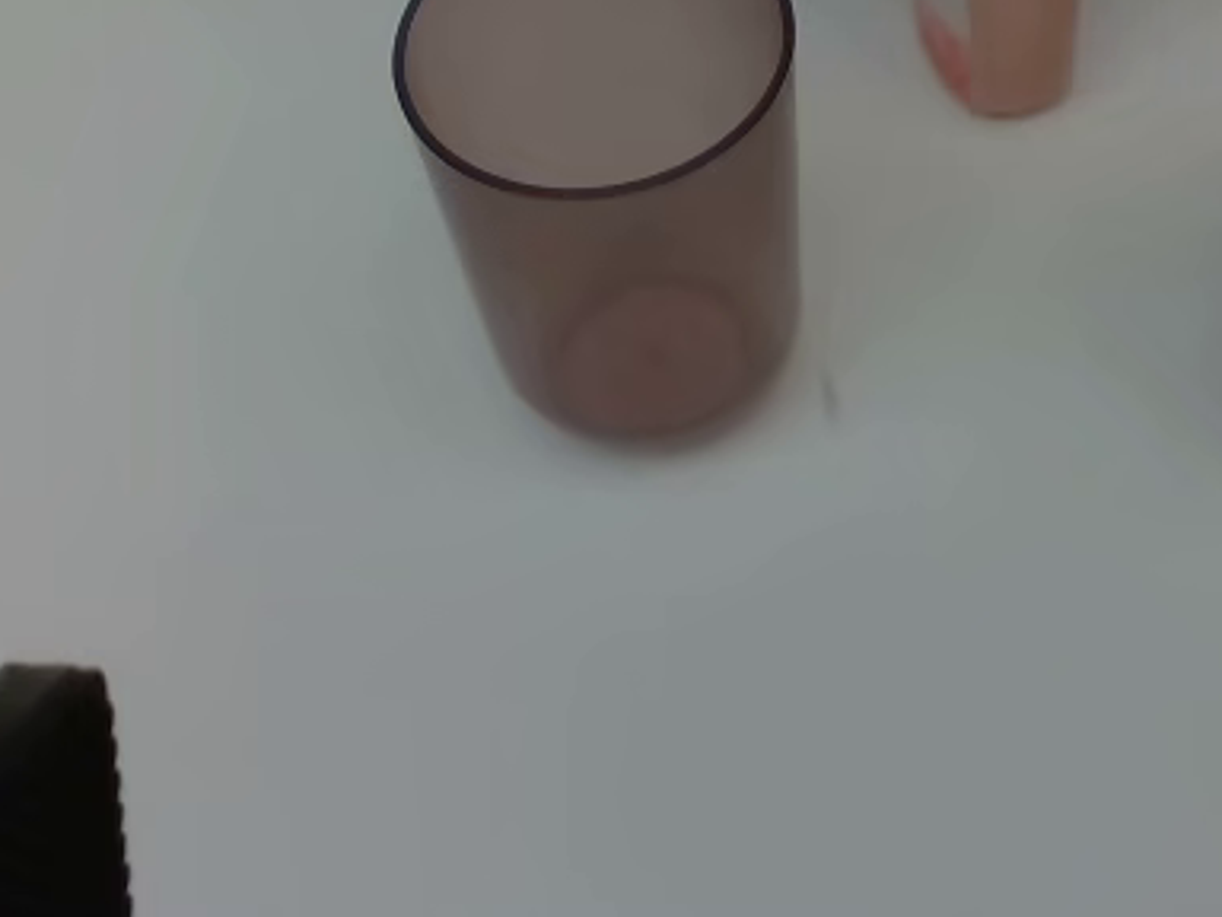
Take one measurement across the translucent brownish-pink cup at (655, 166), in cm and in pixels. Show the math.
Real size ≈ 6.8 cm
Edges: (429, 170), (795, 164)
Size in pixels = √((795 - 429)² + (170 - 164)²) = 366 px
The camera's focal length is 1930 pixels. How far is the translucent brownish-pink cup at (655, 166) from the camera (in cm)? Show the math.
Distance from the camera = focal length × real size / size in pixels = 1930 × 6.8 / 366 = 35.9 cm
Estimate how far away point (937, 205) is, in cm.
44.4
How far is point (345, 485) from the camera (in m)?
0.409
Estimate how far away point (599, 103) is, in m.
0.392
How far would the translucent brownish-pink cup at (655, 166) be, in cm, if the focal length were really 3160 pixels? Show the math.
Distance from the camera = focal length × real size / size in pixels = 3160 × 6.8 / 366 = 58.7 cm
